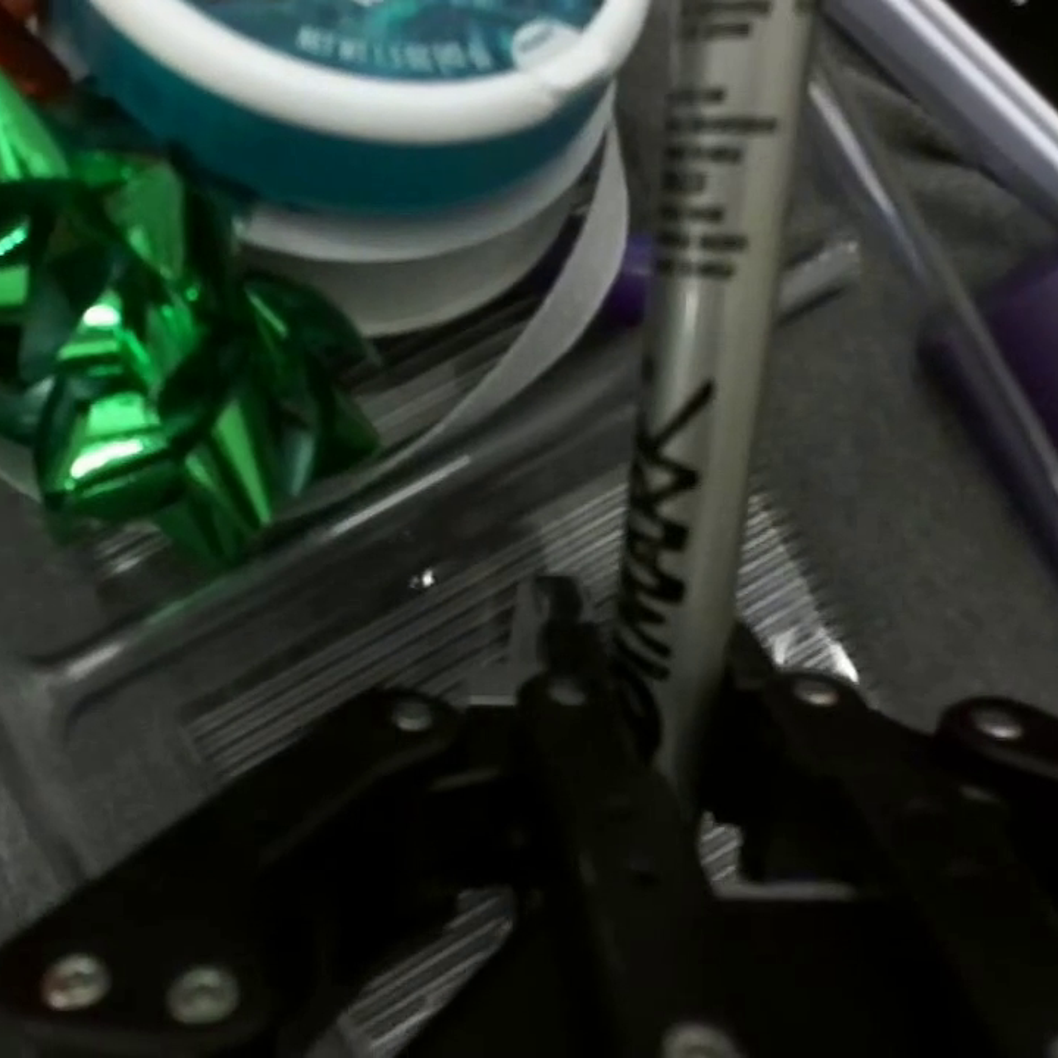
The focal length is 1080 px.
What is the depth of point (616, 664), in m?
0.14
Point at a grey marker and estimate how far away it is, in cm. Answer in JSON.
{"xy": [739, 83], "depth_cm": 10.7}
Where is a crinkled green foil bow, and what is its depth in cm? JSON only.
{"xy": [144, 362], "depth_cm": 12.7}
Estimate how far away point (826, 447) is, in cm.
19.5
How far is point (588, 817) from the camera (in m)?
0.10
